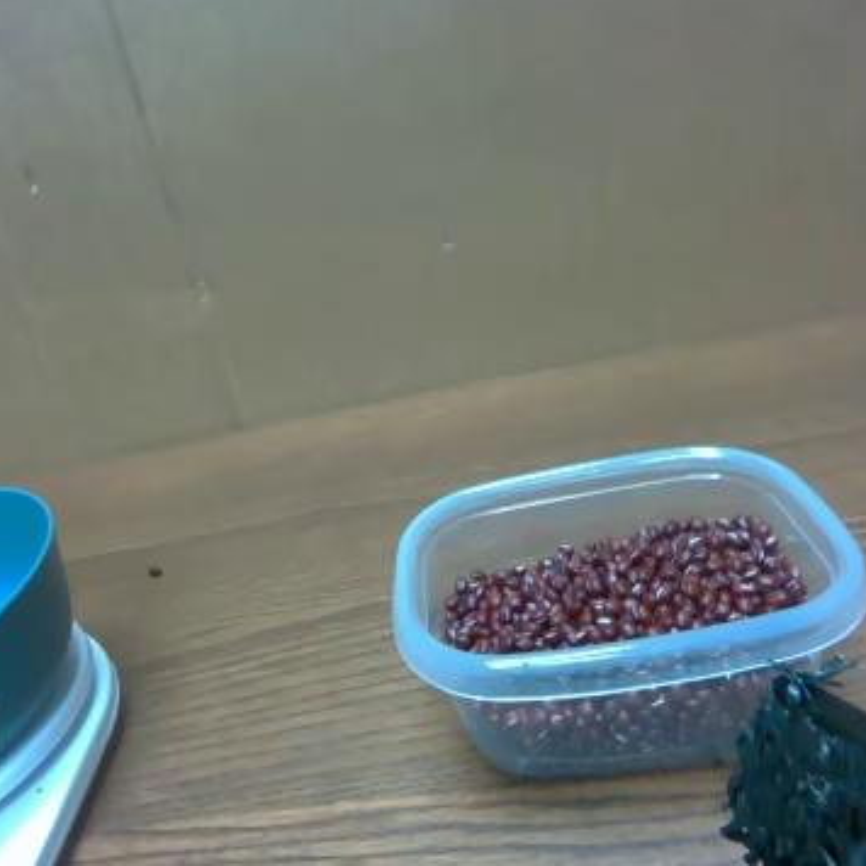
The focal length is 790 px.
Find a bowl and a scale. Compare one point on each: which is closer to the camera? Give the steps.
Bowl: at (619, 706), depth ≈ 25.4 cm
Scale: at (35, 782), depth ≈ 31.4 cm
Depths: 25.4 < 31.4
Answer: bowl
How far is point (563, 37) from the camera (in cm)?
51.7
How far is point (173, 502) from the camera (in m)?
0.560
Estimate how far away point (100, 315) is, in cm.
61.6
